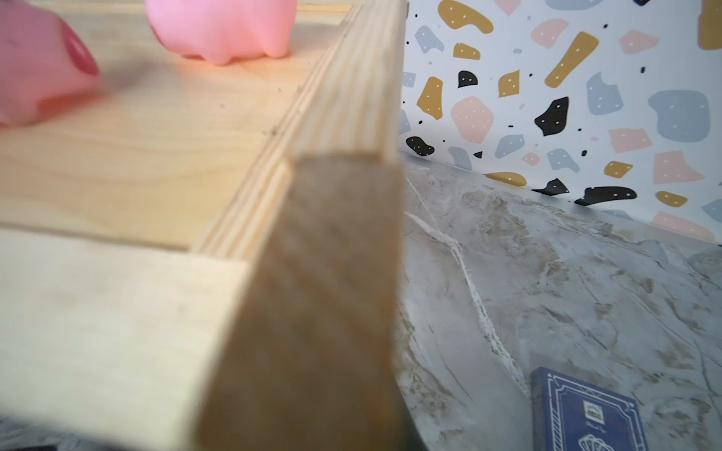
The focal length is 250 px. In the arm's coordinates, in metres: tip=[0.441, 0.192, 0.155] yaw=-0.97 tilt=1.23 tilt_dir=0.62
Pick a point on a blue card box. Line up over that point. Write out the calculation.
Blue card box: pixel (586, 413)
Spot straight below the gripper: (370, 428)
Gap right in the image ≈ 0.148 m
Gap up in the image ≈ 0.004 m
Image right, in the arm's axes = (cos(yaw), sin(yaw)) = (cos(-0.97), sin(-0.97)) = (0.565, -0.825)
Image up, in the arm's axes = (-sin(yaw), cos(yaw)) = (0.825, 0.565)
Move = gap right × image right + gap up × image up = 0.148 × (0.565, -0.825) + 0.004 × (0.825, 0.565) = (0.087, -0.120) m
New position = tip + move = (0.441, 0.192) + (0.087, -0.120) = (0.528, 0.072) m
Distance to move = √(0.087² + (-0.120)²) = 0.148 m
Lined up before the move (within 0.02 m)? 0.148 ≥ 0.02, so no
